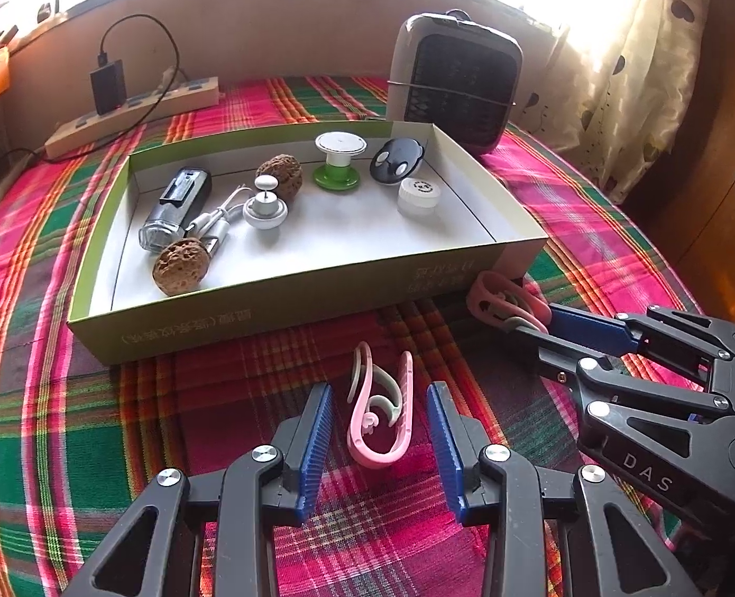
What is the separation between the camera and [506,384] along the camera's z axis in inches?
5.54

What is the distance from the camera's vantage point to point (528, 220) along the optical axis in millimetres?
172

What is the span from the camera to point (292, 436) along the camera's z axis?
0.085 m

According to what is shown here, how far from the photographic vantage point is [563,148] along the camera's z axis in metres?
0.585

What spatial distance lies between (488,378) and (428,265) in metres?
0.060

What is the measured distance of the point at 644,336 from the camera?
4.69 inches

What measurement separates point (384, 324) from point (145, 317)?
0.343 ft

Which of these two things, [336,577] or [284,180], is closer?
[336,577]

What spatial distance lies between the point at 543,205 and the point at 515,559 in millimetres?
288

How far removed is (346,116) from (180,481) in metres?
0.348

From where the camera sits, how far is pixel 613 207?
0.307 metres

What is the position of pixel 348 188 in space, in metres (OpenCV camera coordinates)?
(-0.013, -0.075, 0.214)

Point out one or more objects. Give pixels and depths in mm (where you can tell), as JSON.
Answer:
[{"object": "shallow green box", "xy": [273, 313], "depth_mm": 129}, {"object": "curtain", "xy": [643, 55]}]

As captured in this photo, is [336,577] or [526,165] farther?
[526,165]

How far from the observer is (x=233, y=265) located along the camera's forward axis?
0.161 metres

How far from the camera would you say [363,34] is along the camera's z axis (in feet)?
1.306

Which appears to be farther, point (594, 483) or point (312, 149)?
point (312, 149)

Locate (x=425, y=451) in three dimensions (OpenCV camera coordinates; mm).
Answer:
(23, 60, 117)
